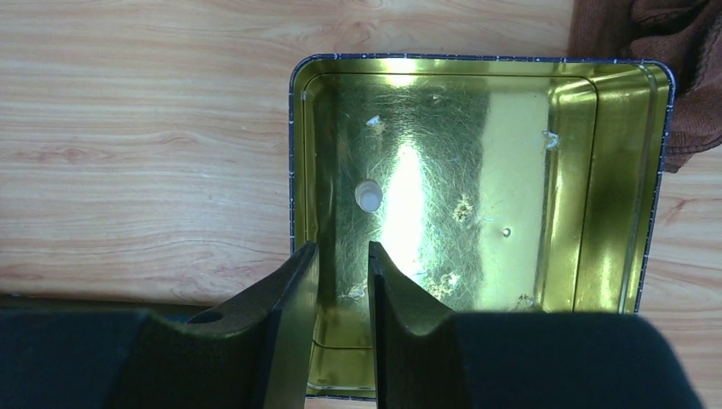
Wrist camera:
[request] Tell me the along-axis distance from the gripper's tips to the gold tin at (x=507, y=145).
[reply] Around 8.4 cm to go.
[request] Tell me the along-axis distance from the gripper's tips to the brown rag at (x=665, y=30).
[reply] Around 9.9 cm to go.
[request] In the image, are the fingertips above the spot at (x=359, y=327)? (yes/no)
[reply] Yes.
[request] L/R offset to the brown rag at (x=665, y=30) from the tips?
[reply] Looks like 15.7 cm to the right.
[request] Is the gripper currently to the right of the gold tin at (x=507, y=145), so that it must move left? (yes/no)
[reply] no
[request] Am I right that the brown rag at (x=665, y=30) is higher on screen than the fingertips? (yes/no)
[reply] Yes.
